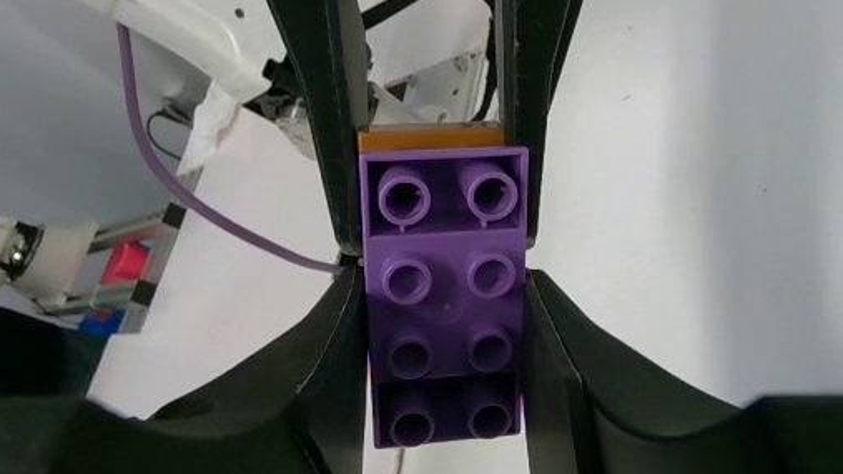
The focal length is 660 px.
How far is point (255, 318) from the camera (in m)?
0.64
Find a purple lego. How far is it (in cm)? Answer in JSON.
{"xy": [444, 240], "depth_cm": 12.5}
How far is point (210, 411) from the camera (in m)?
0.07
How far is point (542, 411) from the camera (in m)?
0.11
